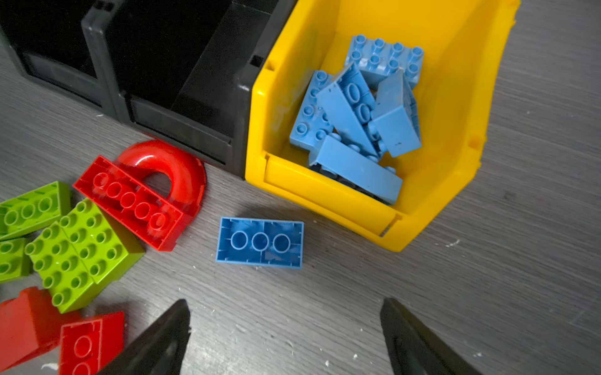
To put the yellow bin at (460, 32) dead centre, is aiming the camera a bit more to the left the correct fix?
No.
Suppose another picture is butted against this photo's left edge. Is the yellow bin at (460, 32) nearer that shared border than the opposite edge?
No.
